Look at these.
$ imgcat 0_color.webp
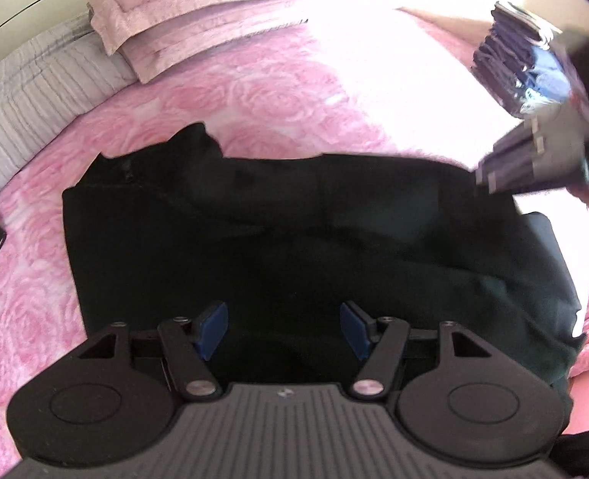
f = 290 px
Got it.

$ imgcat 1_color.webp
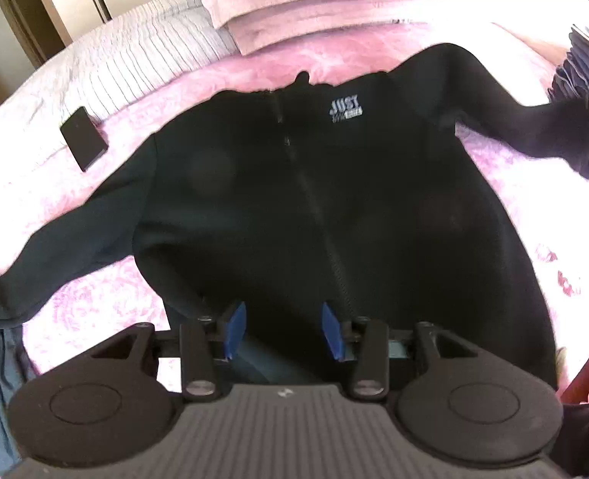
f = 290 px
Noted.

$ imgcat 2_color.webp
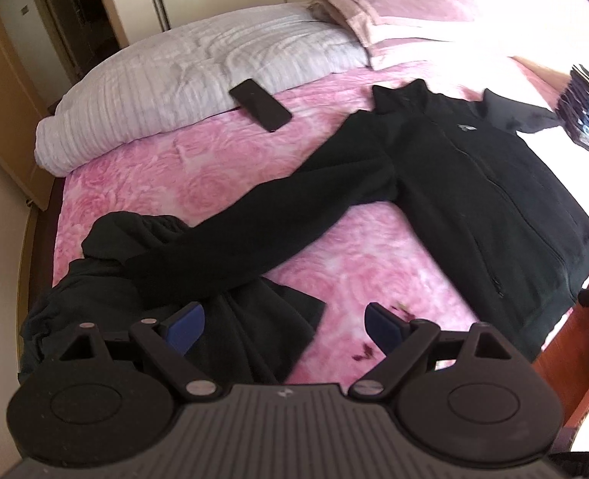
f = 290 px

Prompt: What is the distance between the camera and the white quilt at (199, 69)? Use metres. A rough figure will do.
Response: 0.59m.

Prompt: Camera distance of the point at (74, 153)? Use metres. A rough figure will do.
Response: 0.47m.

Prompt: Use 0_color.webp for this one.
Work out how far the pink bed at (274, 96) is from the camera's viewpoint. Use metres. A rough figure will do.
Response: 0.36m.

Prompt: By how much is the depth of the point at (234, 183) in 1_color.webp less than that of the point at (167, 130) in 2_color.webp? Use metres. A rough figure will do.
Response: 0.29m.

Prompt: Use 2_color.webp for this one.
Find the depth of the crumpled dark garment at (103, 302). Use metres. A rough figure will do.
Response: 0.29m.

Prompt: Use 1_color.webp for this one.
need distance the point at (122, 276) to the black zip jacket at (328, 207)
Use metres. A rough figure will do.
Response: 0.23m.

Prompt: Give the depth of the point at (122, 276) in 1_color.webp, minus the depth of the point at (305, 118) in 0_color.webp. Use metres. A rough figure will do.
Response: -0.08m.

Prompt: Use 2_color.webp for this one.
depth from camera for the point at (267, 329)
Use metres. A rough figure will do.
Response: 0.32m.

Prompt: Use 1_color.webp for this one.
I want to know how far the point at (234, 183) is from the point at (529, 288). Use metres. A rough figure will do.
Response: 0.33m.

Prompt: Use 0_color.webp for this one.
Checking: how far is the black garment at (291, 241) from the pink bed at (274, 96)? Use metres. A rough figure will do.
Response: 0.24m.

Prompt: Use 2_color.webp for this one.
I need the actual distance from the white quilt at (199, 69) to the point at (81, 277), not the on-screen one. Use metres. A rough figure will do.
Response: 0.56m.

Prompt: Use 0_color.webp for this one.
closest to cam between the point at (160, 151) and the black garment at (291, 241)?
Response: The black garment at (291, 241).

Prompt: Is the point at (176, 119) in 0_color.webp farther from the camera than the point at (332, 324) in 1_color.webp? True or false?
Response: True.

